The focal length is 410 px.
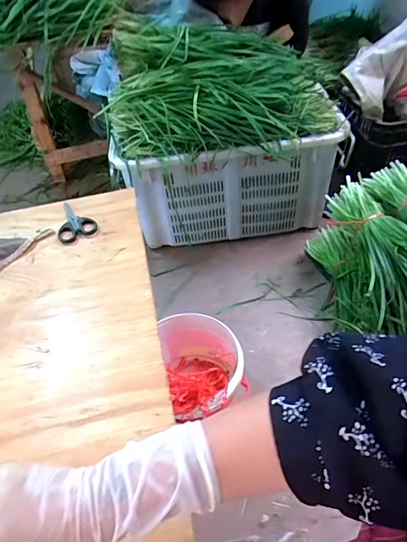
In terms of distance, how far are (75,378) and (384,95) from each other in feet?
5.091

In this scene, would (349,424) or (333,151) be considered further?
(333,151)

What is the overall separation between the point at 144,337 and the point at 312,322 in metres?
0.763

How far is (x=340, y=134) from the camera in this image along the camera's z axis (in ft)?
3.936

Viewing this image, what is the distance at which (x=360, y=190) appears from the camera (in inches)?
45.77

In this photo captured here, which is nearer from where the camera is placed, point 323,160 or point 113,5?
point 113,5

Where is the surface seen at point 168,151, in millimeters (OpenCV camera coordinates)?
(-95, -328, 1115)

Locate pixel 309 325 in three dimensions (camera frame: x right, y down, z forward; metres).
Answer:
(0.299, 0.154, 1.161)

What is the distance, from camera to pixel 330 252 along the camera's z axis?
1.248 metres

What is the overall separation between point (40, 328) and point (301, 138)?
90.0 centimetres

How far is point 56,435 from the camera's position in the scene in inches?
16.78

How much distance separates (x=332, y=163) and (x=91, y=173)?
1.051 metres

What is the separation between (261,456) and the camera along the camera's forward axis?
288mm

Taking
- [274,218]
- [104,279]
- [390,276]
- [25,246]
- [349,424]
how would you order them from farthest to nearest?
[274,218] > [390,276] > [25,246] > [104,279] > [349,424]

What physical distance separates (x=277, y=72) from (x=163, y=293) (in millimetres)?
709

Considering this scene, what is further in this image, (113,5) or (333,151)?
(333,151)

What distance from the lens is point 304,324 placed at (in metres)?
1.168

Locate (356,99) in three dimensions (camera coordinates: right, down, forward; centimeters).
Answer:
(55.2, -61.8, 146.9)

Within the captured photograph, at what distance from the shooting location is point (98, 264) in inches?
23.97

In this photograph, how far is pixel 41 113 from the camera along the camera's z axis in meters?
1.586

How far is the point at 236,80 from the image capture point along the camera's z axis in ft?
3.639

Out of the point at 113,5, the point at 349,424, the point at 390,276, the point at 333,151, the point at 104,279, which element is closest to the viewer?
the point at 349,424

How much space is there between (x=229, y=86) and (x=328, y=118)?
33.5 cm
